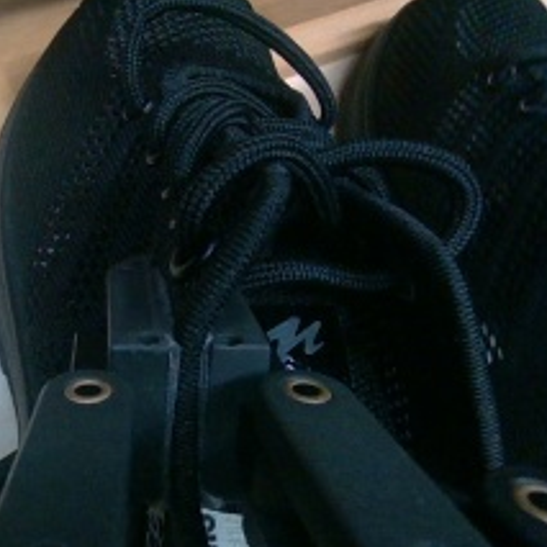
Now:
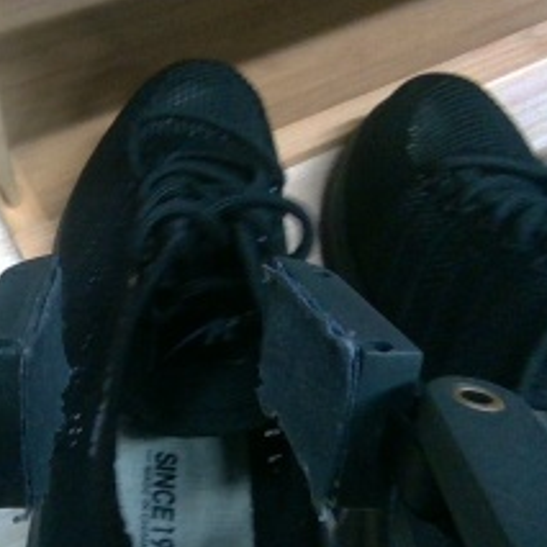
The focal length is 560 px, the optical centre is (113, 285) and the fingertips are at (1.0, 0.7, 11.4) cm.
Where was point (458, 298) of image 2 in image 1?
[546, 210]
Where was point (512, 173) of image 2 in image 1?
out of view
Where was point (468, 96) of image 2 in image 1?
out of view
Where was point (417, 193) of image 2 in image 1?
[475, 94]
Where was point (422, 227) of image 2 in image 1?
[487, 130]
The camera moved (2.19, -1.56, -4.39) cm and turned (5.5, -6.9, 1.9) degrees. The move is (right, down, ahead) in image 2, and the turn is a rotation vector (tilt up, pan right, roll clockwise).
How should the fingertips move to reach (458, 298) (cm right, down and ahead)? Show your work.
Same point in image 1: (546, 210)
Lens distortion: small
Corrected for the turn = (546, 210) rotated by (-5.5, 6.9, -1.9) degrees = (658, 242)
Parallax in x = 658 - 458 = 200 px
Pixels from centre = 658 - 113 = 545 px
Depth = (focal length * move right - pixels from centre * move ahead) / parallax = (560 * 2.19 - 545 * (-4.39)) / 200 = (1226.4 - (-2392.55)) / 200 = 3618.95 / 200 = 18.1 cm
Right of the camera ≈ 11.3 cm
Down from the camera ≈ 0.4 cm
Offset = (right, down, depth) - fingertips = (11.3, 0.4, 18.1) - (1.0, 0.7, 11.4) = (10.3, -0.3, 6.7) cm
Would closing now pinch that exact spot? no
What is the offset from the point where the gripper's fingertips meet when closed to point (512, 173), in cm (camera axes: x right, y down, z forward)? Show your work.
Same point in image 1: out of view, so can't triangulate
Estimated depth ≈ 20.6 cm
Right of the camera ≈ 14.9 cm
Down from the camera ≈ -4.2 cm
Offset = (right, down, depth) - fingertips = (14.9, -4.2, 20.6) - (1.0, 0.7, 11.4) = (13.9, -4.9, 9.2) cm
Would closing now pinch that exact spot? no
